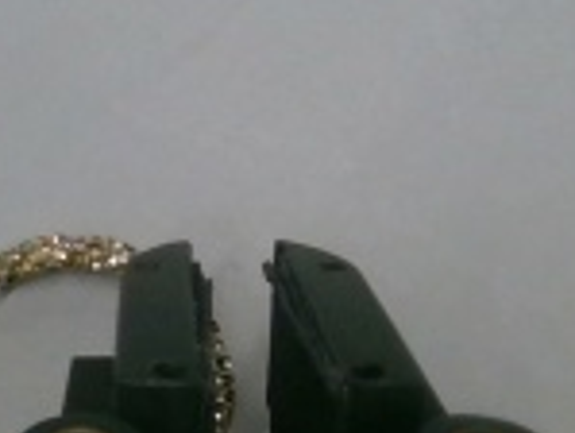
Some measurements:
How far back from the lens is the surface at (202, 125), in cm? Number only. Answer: 13.3
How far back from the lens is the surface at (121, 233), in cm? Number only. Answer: 12.2
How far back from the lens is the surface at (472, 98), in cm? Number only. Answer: 14.4
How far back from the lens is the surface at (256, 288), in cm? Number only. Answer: 12.3
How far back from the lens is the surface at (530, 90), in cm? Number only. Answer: 14.7
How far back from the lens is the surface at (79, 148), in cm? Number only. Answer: 12.7
